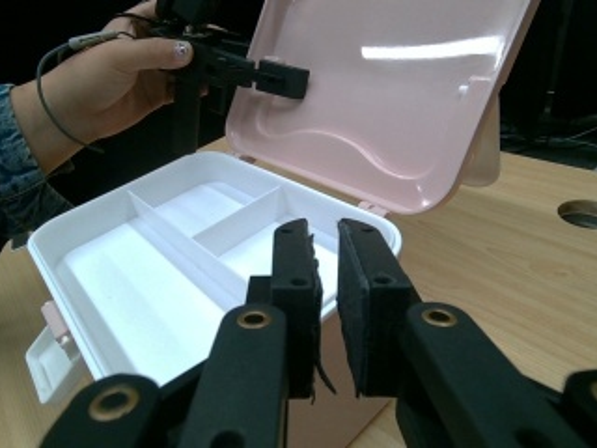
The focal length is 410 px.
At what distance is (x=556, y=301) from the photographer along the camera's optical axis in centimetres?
31.9

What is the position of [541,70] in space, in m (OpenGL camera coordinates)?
(1.131, 0.716, -1.892)

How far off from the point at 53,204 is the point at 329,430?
0.302 m

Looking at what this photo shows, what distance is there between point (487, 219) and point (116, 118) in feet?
1.211

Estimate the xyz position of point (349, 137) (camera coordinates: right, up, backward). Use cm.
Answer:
(3.7, 6.4, -29.8)

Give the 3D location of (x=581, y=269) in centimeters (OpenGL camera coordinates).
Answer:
(23.7, -3.8, -34.2)

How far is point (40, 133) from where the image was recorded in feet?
1.062

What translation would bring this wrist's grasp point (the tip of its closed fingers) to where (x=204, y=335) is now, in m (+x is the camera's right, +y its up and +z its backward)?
(-0.057, -0.053, -0.104)

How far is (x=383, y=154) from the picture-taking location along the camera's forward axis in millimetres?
278

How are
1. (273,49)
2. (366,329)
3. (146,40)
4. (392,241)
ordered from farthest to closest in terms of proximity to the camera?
(273,49)
(146,40)
(392,241)
(366,329)

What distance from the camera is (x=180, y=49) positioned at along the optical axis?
12.12 inches

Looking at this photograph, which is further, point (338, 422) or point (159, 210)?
point (159, 210)

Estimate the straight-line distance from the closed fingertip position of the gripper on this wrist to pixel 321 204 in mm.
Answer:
143

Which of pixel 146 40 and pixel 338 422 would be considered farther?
pixel 146 40

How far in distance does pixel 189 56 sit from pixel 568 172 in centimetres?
42.3

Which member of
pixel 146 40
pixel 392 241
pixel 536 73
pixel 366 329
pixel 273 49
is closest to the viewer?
pixel 366 329

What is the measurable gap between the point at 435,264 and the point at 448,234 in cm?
4.7

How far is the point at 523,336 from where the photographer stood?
29.9 centimetres

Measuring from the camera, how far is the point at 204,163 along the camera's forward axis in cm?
34.3

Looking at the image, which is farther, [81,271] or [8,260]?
[8,260]

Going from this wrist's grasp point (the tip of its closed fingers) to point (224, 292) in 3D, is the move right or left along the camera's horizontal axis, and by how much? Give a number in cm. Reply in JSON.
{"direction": "left", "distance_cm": 5.0}

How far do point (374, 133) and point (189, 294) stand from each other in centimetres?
16.4

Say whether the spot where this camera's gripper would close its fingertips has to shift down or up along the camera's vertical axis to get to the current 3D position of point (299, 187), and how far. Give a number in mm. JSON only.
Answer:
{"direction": "up", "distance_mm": 30}

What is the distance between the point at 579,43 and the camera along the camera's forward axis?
71.76 inches

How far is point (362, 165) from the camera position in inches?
11.27

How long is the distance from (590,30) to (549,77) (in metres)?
0.238

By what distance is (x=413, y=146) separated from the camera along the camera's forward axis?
0.264 m
